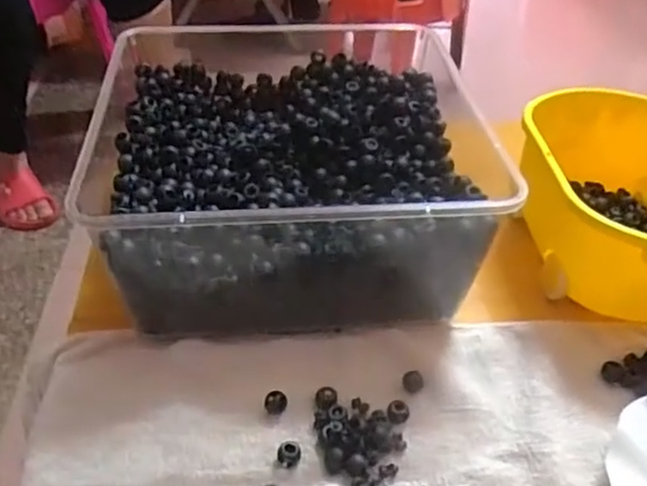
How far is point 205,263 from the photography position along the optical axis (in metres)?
0.463

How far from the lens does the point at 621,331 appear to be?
0.534 meters

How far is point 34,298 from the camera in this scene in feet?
4.153

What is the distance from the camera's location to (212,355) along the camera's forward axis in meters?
0.503

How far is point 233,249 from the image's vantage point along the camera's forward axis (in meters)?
0.482

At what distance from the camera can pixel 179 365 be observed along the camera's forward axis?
1.628 ft

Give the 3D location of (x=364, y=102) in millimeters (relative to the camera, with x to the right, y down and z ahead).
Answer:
(38, -129, 606)

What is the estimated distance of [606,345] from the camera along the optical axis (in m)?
0.523

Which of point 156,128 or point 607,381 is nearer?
point 607,381

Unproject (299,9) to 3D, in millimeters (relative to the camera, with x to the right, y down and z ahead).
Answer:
(-75, -745, 2097)

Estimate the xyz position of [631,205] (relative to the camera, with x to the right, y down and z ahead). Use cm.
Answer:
(29.6, -3.6, 63.0)

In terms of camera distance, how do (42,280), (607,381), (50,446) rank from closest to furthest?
(50,446) < (607,381) < (42,280)

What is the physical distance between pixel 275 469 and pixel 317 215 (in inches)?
6.72

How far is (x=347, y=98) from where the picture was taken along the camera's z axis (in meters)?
0.615

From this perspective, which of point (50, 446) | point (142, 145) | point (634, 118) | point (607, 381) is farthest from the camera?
point (634, 118)

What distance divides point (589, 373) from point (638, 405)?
52 millimetres

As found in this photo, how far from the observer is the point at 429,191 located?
53.5 cm

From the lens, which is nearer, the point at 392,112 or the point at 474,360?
the point at 474,360

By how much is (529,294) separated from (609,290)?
0.283ft

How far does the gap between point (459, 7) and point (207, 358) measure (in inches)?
59.37

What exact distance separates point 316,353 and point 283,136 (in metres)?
0.200

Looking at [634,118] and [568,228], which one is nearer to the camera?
[568,228]

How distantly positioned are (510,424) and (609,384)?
0.303 feet
